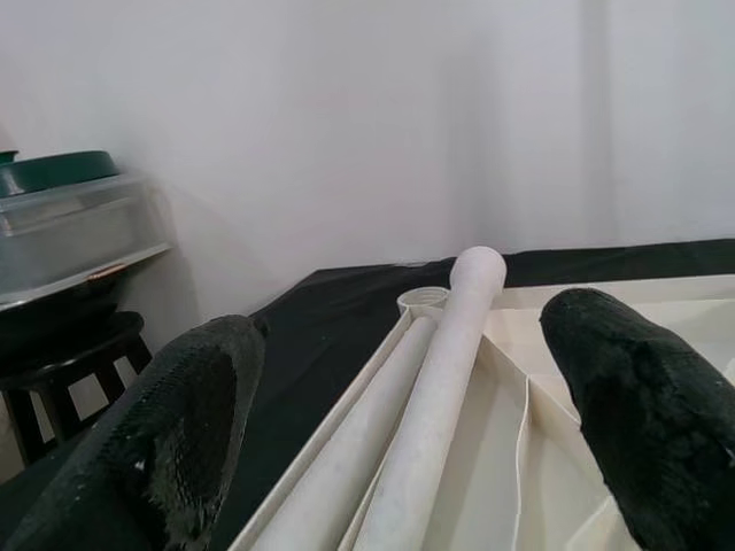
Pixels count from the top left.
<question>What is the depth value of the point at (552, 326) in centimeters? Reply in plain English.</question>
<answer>Depth: 9.6 centimetres.</answer>
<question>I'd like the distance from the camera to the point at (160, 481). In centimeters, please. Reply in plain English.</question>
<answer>Close to 6.1 centimetres.</answer>
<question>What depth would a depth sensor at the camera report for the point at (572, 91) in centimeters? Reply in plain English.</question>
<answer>That's 52.3 centimetres.</answer>
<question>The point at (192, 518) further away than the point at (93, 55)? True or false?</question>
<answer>False.</answer>
